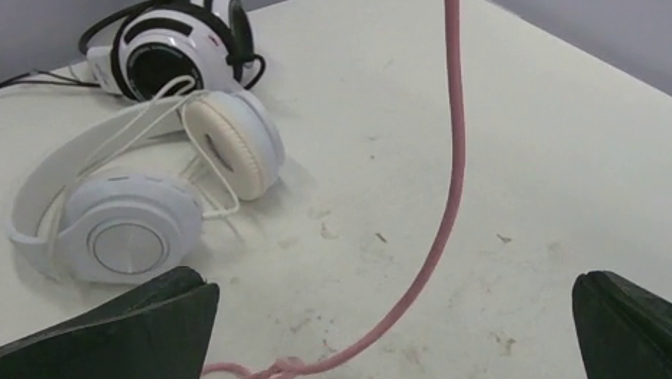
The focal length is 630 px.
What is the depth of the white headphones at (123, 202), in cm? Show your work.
Actual size ~ 18.8 cm
Endpoints: (26, 259), (268, 117)
Size in pixels = sqrt((268 - 26)**2 + (259 - 117)**2) = 281 px
Distance = focal length * actual size / size in pixels = 630 * 18.8 / 281 = 42.1 cm
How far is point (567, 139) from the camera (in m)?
0.571
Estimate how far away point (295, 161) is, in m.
0.536
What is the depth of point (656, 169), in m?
0.541
